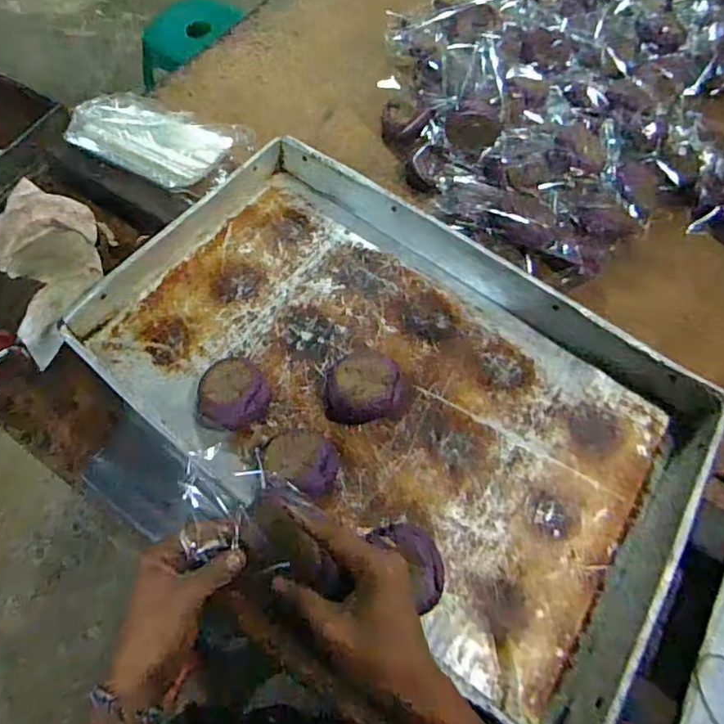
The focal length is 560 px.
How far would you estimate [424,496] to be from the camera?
2.116 ft

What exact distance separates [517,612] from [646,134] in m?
0.678

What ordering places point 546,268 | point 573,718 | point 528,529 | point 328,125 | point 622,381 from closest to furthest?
point 573,718
point 528,529
point 622,381
point 546,268
point 328,125

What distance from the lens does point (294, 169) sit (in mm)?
772

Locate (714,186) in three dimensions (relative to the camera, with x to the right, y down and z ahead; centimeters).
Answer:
(53.2, -28.0, 91.0)

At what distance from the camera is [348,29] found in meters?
1.014

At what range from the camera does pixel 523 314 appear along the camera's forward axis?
0.753m

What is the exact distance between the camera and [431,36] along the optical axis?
91.2 cm

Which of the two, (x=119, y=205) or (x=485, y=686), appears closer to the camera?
(x=485, y=686)

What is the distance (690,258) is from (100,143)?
0.883m

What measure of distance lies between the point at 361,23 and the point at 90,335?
0.817 meters

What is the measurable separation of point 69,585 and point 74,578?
1.4 centimetres

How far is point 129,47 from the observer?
1.809 m

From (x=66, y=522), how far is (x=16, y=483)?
15.1 cm

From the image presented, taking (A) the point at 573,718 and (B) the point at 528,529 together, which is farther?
(B) the point at 528,529

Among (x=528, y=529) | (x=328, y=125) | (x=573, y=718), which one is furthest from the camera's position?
(x=328, y=125)

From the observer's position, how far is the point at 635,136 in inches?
33.14

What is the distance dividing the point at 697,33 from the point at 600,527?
36.23 inches

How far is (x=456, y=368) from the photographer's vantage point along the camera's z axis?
0.709 meters

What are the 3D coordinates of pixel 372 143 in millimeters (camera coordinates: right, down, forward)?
(15, -368, 897)

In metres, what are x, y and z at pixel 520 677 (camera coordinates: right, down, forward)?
(0.135, 0.275, 0.595)

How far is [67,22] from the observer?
69.06 inches

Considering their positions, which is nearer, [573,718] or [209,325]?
[573,718]
